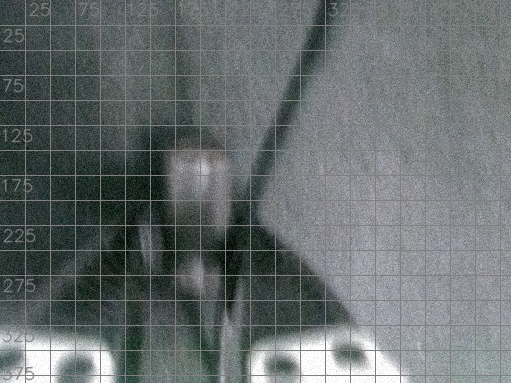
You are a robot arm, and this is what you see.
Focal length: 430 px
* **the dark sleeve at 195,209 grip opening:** 17 mm
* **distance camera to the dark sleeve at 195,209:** 105 mm
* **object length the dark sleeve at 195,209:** 38 mm
